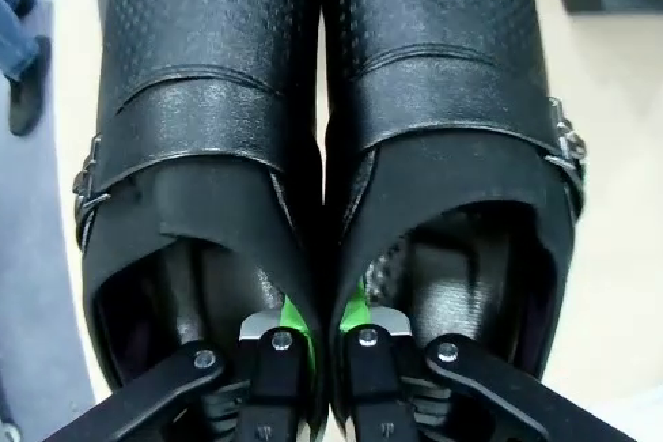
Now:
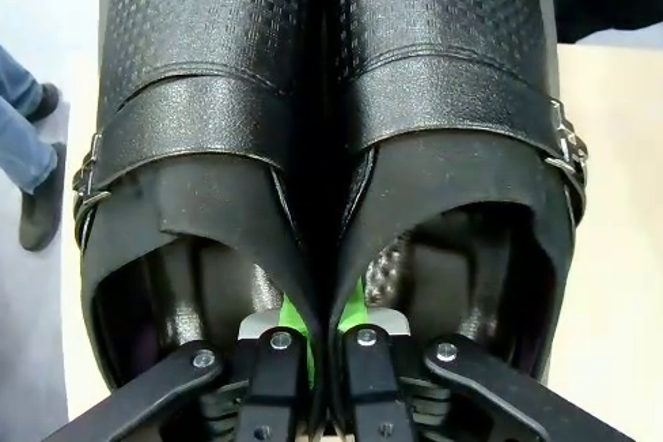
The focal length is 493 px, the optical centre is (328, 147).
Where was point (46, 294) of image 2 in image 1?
[36, 174]
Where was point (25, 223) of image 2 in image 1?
[13, 110]
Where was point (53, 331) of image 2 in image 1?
[44, 207]
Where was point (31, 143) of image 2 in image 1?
[16, 28]
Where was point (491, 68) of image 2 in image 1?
moved
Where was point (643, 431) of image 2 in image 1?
hidden
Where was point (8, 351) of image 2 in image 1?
[4, 236]
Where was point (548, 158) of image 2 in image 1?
on the gripper
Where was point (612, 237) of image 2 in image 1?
out of view
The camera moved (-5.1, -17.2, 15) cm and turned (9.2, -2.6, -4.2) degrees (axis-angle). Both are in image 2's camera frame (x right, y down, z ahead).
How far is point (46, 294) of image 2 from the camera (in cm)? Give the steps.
Match in image 1: (36, 174)
Lens distortion: too large to triangulate
Depth ≈ 113.4 cm
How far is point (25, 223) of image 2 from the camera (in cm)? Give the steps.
Match in image 1: (13, 110)
Lens distortion: too large to triangulate
Depth ≈ 113.0 cm
